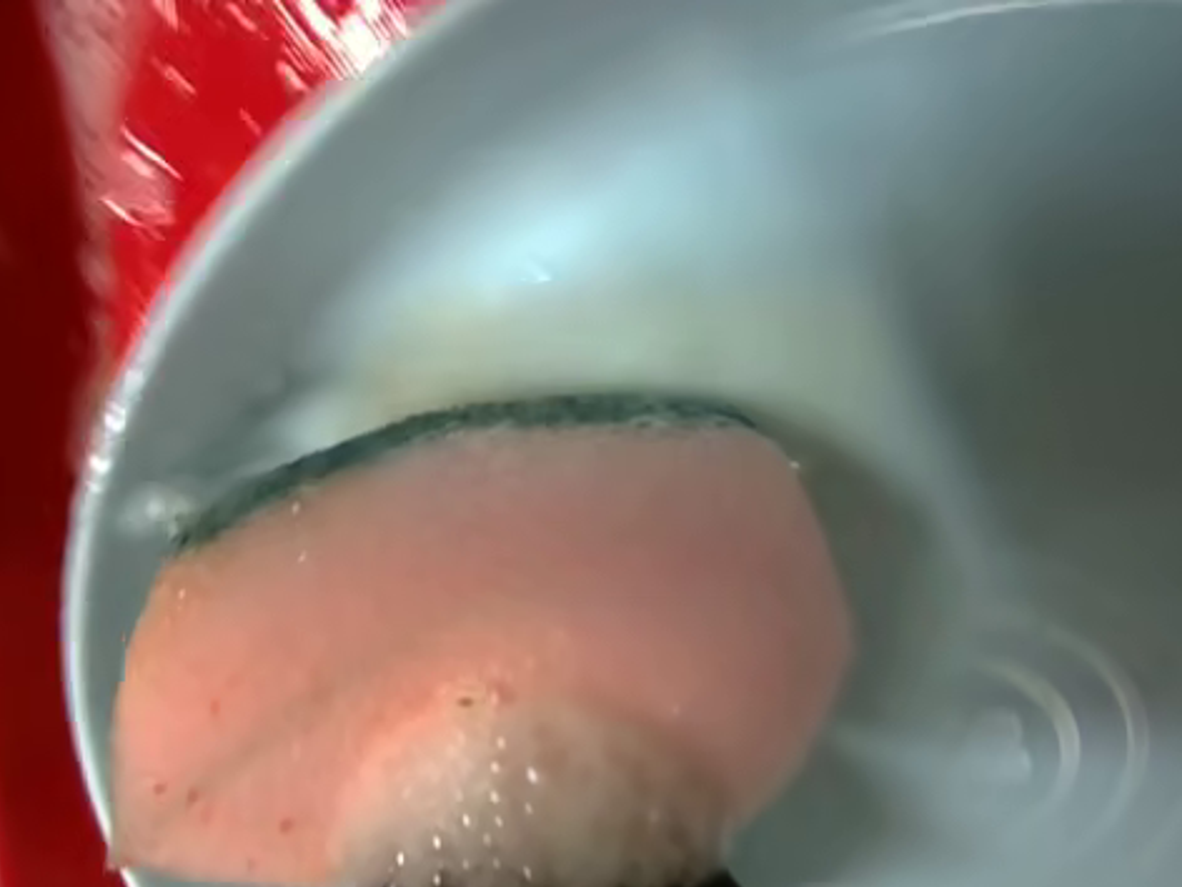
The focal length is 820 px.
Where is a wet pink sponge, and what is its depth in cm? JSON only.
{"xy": [492, 650], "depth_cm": 7.2}
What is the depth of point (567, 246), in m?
0.074
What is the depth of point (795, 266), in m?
0.073
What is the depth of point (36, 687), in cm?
9.2
